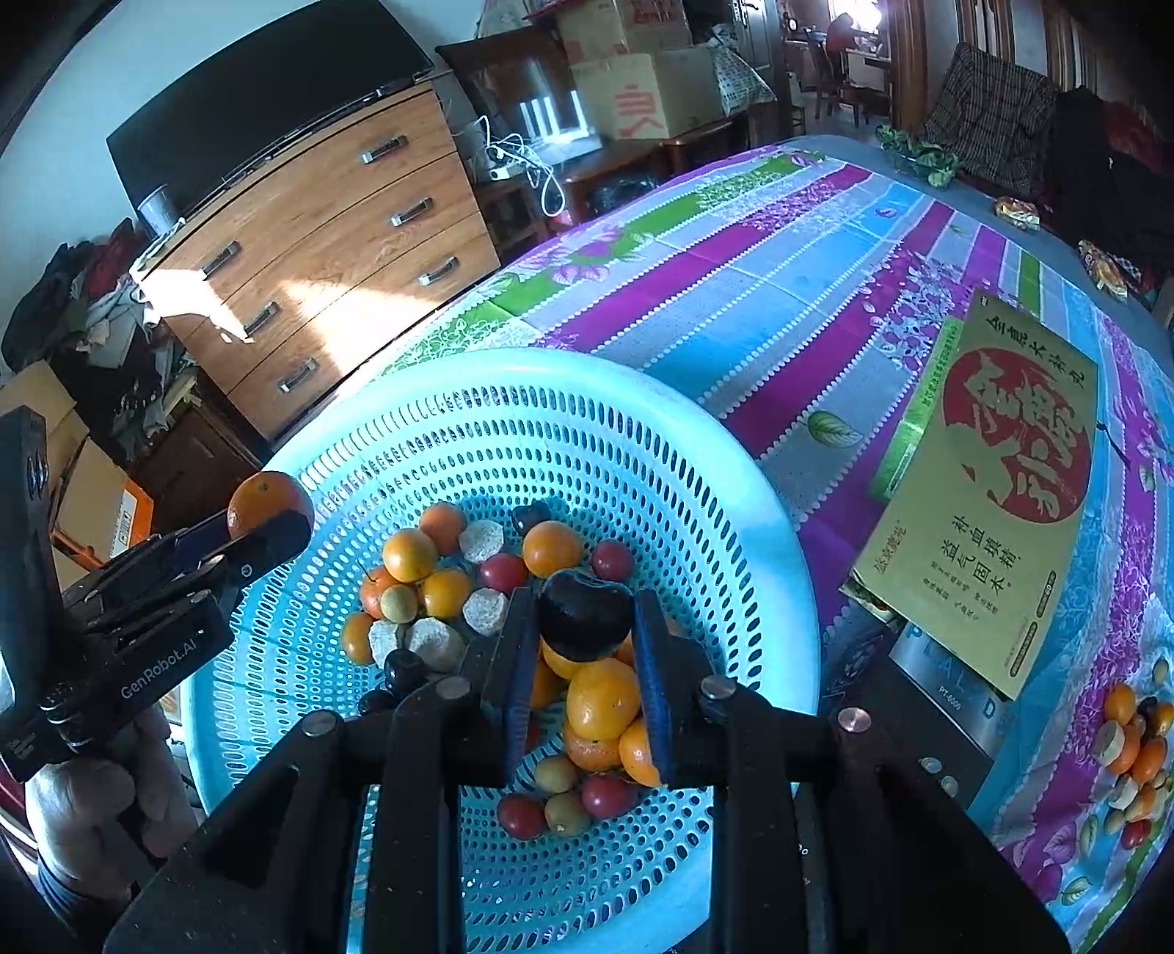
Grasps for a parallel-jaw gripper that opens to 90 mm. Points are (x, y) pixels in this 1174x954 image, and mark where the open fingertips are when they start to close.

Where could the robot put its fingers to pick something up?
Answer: [[395, 702], [402, 636]]

